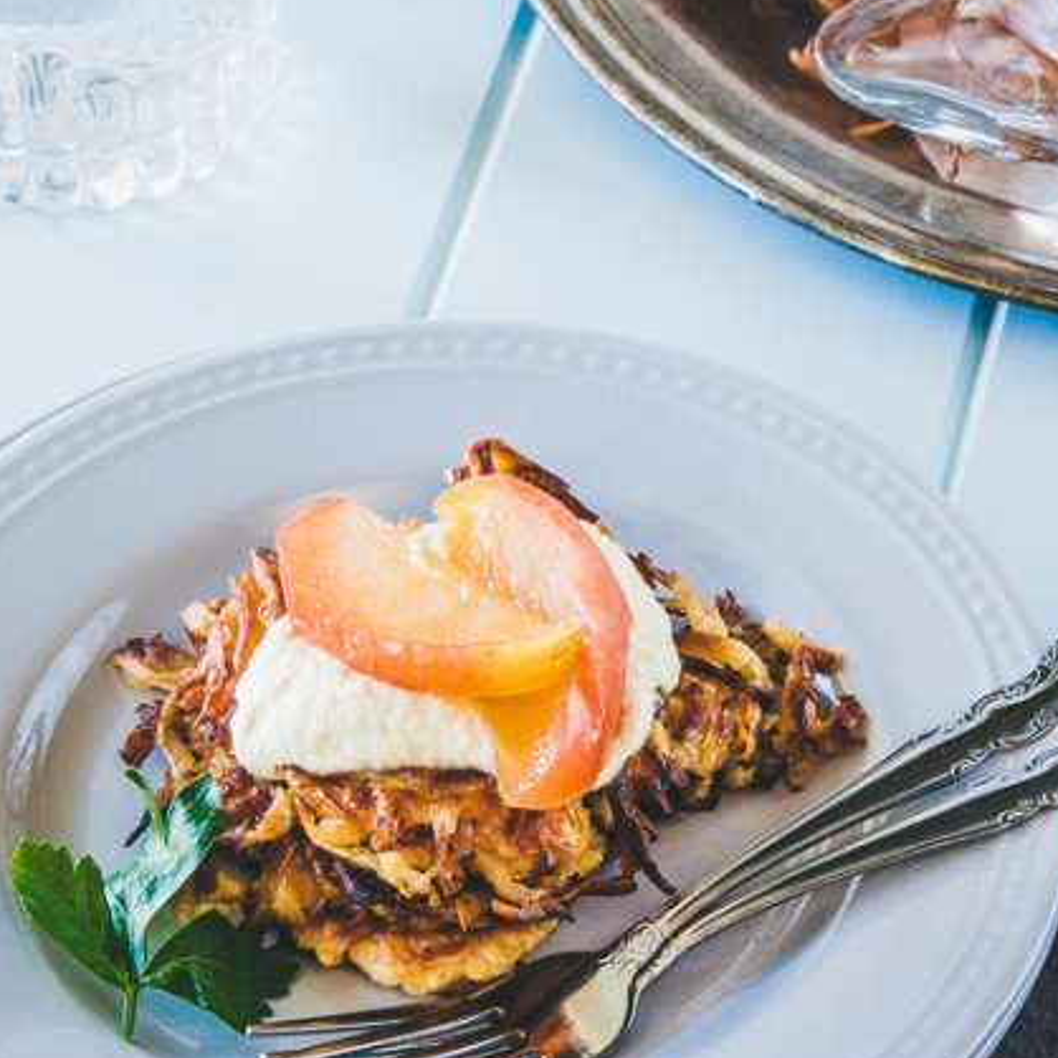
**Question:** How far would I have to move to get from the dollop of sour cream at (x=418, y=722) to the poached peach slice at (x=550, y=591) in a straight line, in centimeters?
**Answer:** Just about 3 cm.

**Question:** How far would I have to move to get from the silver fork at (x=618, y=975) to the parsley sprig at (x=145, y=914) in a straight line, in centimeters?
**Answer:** Just about 8 cm.

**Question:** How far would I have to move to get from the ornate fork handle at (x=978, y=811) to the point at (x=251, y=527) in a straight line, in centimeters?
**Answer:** Just about 15 cm.

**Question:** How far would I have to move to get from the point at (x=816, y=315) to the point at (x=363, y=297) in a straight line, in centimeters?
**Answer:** Just about 10 cm.

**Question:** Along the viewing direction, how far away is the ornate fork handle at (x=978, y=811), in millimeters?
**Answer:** 565 mm from the camera.

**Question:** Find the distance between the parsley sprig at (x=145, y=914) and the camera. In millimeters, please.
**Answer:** Approximately 545 mm.

